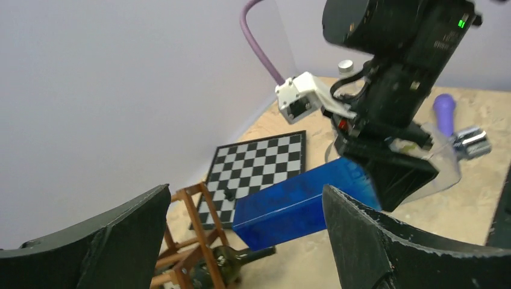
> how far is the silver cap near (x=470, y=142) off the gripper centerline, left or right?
right by 23.4 centimetres
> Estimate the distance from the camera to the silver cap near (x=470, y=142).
27.3 centimetres
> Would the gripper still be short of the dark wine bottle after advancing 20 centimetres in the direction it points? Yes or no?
no
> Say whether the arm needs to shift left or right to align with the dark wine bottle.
left
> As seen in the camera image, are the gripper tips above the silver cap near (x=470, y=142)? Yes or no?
no
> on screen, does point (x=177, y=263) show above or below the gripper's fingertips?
below
